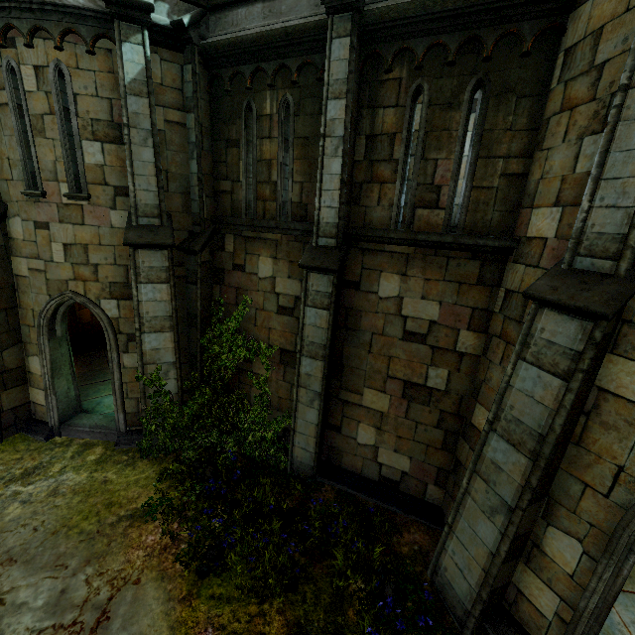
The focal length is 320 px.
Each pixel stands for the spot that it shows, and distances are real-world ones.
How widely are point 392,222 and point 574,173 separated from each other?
2.84 meters

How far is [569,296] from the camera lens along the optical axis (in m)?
3.84

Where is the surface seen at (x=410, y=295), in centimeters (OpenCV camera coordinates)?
(188, -45, 643)

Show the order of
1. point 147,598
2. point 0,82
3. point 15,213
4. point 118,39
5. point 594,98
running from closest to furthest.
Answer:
point 594,98
point 147,598
point 118,39
point 0,82
point 15,213

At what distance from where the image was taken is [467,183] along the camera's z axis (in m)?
5.64

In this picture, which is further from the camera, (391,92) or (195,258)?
(195,258)

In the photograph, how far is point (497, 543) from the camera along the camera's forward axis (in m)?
4.57

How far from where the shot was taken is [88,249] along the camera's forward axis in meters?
7.47

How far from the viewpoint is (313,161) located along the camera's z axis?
6.75 meters

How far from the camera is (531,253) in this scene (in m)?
5.10

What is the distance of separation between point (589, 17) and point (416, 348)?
5.43 metres

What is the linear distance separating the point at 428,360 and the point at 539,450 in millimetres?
2595

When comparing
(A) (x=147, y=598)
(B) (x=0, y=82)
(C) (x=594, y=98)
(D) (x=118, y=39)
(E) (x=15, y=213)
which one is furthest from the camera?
(E) (x=15, y=213)

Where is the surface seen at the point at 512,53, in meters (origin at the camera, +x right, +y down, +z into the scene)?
(3.05, -4.13, 4.96)

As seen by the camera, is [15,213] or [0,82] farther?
[15,213]

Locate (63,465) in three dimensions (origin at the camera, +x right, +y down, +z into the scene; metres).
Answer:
(-6.24, 3.64, 7.79)

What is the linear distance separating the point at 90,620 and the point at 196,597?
1.52 meters

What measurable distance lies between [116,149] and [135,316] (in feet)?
12.2

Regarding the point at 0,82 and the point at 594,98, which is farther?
the point at 0,82

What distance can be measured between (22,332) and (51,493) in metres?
4.16

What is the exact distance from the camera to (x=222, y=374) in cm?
837

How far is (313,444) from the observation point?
7445 millimetres

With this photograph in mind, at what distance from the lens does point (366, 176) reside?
6.36m
